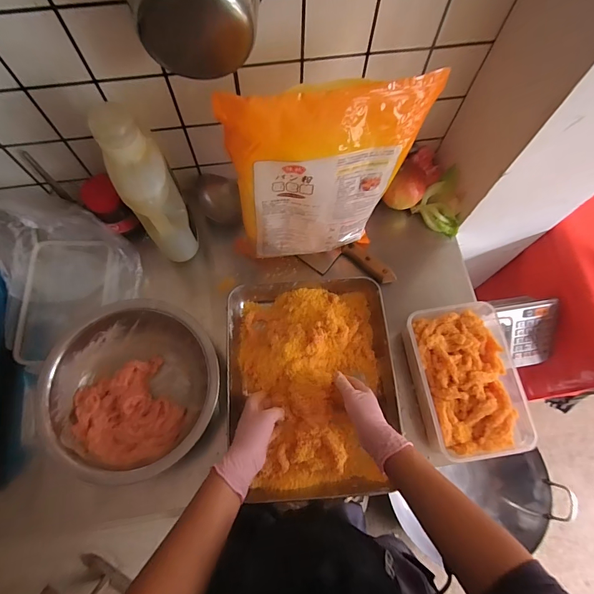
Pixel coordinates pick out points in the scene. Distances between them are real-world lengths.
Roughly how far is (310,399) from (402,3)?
58.1 centimetres

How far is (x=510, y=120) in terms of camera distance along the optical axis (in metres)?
0.59

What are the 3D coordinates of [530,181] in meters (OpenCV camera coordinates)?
(0.476, -0.236, 0.762)

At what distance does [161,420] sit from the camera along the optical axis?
61.7 cm

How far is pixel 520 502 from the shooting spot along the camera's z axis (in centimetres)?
110.9

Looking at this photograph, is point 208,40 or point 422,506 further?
point 422,506

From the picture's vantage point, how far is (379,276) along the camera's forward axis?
2.336 ft

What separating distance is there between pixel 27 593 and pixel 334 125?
203.7 cm

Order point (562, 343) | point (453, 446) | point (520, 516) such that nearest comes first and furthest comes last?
point (453, 446), point (562, 343), point (520, 516)

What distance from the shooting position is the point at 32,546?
151.1cm

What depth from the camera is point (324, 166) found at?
50.7 centimetres

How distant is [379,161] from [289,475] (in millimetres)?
507

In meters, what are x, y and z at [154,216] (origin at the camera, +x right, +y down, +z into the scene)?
(-0.223, -0.126, 0.585)

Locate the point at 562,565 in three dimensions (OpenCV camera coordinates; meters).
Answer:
(0.897, 0.908, 1.264)

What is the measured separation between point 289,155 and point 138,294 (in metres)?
0.42

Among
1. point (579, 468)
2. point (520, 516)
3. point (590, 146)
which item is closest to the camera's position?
point (590, 146)

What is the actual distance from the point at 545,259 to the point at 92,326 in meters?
0.98

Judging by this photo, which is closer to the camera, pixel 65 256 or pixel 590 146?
pixel 590 146

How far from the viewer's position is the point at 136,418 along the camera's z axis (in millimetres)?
623

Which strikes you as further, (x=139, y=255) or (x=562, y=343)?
(x=562, y=343)

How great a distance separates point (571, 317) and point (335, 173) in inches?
27.25

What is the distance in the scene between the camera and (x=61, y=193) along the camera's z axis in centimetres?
71.3

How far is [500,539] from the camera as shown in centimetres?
40.5
